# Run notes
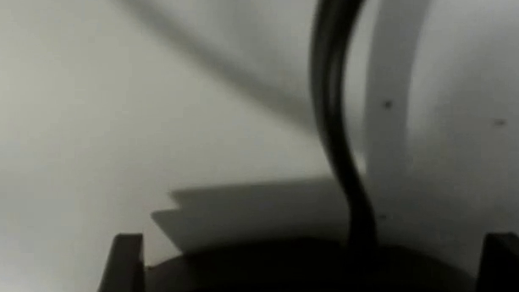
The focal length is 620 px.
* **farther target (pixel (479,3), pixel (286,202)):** pixel (286,202)
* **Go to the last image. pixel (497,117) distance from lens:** 14 cm
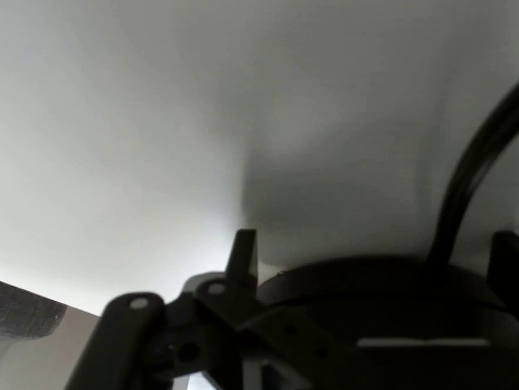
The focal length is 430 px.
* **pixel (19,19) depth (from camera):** 10 cm
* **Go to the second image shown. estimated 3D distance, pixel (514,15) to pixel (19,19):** 10 cm
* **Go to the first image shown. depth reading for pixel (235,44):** 12 cm
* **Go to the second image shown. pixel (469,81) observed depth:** 9 cm
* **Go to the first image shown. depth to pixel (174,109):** 13 cm
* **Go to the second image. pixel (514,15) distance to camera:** 8 cm
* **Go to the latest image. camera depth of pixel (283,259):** 18 cm
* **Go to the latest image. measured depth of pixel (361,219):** 15 cm
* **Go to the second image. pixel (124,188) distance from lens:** 14 cm
